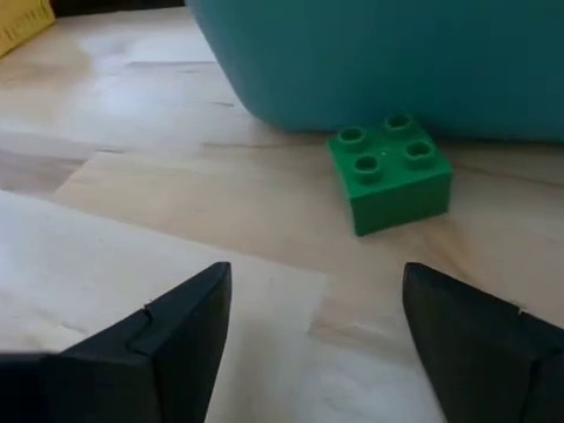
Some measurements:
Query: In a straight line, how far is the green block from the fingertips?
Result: Roughly 46 millimeters.
